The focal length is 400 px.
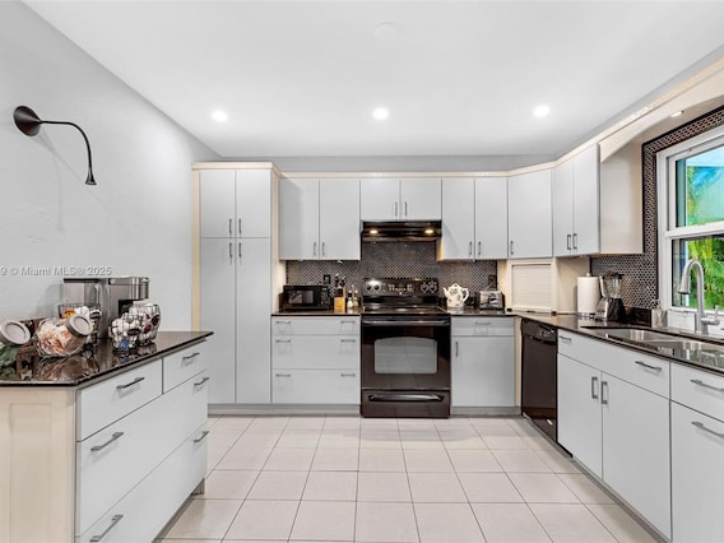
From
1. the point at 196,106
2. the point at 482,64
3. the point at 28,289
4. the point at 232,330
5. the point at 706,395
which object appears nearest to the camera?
the point at 706,395

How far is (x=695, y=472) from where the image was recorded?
5.28 ft

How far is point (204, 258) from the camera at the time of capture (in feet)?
11.7

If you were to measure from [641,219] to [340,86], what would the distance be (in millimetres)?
2435

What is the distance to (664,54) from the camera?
7.46ft

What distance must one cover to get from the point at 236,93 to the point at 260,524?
2633 millimetres

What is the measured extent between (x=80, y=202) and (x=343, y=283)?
2.45m

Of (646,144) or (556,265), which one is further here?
(556,265)

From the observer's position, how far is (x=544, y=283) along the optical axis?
370 cm

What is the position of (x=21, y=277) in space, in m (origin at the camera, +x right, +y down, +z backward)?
(-1.56, 0.03, -1.80)

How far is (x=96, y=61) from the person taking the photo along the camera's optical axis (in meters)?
2.29

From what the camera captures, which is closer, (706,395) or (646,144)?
(706,395)

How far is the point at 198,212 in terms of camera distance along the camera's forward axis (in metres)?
3.57

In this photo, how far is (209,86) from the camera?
103 inches

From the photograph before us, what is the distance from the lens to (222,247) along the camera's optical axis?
11.8 feet

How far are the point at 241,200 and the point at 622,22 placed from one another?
2935 millimetres

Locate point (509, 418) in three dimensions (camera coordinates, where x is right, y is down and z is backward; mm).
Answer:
(1310, 1313, -3565)

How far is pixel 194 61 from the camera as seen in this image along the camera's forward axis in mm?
2314

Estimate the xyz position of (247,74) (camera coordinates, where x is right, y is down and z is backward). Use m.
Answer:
(-0.71, -1.23, -2.47)

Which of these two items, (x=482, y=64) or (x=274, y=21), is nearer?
(x=274, y=21)

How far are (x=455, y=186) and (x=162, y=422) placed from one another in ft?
10.4

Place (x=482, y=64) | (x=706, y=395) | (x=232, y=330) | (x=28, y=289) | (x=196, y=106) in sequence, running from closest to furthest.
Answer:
(x=706, y=395) → (x=28, y=289) → (x=482, y=64) → (x=196, y=106) → (x=232, y=330)

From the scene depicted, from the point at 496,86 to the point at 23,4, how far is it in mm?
2591
